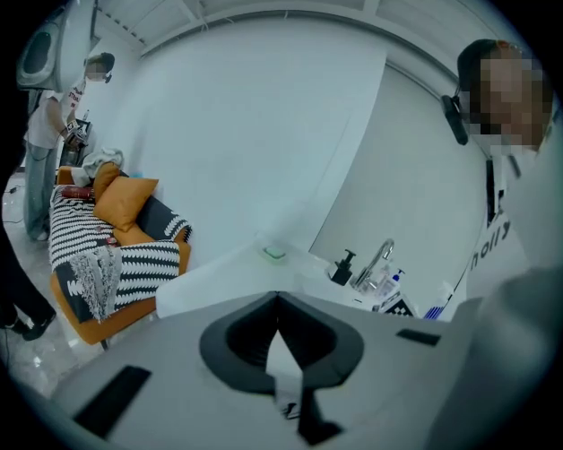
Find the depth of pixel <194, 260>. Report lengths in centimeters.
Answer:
Pixel <194, 260> sits about 70.6 cm away.
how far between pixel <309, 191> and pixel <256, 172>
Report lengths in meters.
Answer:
Approximately 0.261 m.
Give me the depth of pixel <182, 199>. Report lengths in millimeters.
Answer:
It's about 678 mm away.
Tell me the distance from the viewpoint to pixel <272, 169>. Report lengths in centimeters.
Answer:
About 59.6 cm.
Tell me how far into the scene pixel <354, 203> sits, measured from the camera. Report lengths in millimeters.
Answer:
720 mm from the camera.
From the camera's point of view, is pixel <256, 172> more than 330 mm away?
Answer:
yep
